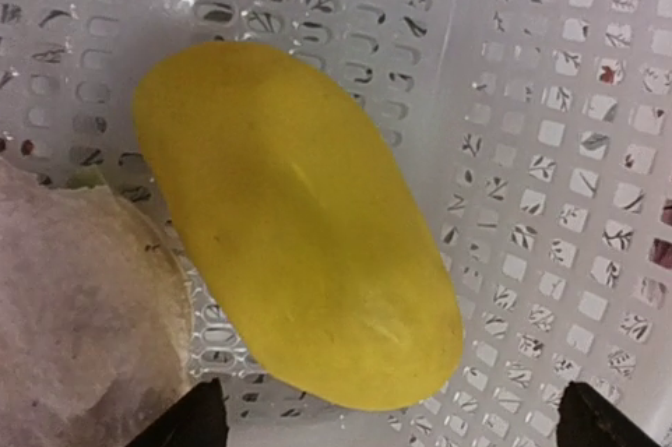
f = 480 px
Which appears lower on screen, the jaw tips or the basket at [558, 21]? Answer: The jaw tips are lower in the image.
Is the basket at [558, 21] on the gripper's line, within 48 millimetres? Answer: no
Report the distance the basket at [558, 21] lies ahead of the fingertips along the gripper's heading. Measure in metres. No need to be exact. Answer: 0.07 metres or so.
